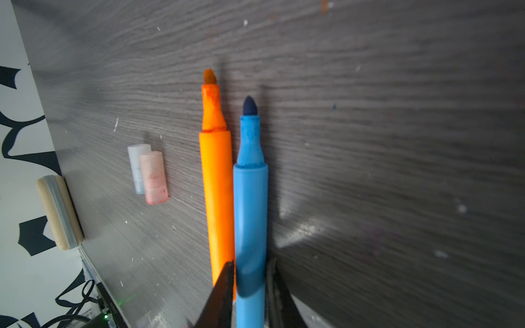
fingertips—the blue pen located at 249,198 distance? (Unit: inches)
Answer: 1.6
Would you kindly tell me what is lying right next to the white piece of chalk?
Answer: A pinkish piece of chalk is lying right next to it.
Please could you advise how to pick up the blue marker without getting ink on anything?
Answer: Grip its barrel, avoiding the exposed tip
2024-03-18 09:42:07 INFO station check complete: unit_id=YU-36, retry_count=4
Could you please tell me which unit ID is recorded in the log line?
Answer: YU-36
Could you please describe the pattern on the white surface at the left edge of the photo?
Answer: Black abstract shapes and curved lines
